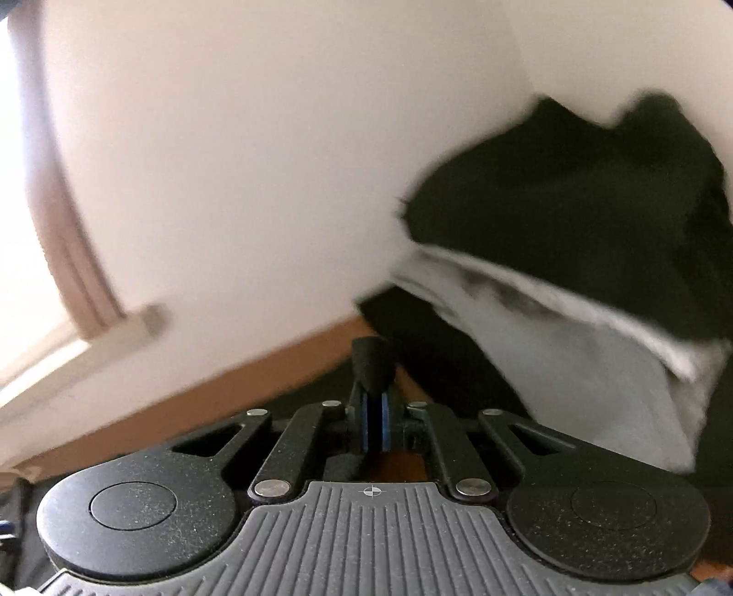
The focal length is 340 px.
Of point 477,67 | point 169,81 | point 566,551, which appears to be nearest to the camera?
point 566,551

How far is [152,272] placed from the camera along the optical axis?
318 millimetres

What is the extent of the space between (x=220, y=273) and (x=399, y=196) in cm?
23.7

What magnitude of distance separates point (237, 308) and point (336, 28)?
37.6 cm

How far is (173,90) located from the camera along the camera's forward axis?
276mm

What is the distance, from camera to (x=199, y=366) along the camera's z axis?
0.368 meters

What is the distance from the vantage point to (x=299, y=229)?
377mm

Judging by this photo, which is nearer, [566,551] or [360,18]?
[566,551]

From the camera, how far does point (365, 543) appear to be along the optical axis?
4.3 centimetres

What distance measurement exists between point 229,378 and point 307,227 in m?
0.197

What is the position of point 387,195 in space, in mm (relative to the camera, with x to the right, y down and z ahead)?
(15, -141, 408)

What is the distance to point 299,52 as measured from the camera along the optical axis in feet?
1.046

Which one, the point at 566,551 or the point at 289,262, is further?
the point at 289,262

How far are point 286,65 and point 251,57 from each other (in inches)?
1.76

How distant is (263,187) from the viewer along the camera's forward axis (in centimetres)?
34.8

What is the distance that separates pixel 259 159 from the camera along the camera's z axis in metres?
0.338

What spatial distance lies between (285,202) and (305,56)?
0.624ft

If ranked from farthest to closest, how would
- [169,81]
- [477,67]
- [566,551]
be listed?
[477,67] → [169,81] → [566,551]

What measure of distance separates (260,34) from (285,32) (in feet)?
0.099

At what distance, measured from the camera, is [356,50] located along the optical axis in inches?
13.47

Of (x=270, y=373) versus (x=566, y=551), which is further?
(x=270, y=373)

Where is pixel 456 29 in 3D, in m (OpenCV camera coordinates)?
(0.122, -0.421, 0.375)

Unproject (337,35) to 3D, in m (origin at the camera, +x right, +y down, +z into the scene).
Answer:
(-0.047, -0.346, 0.327)
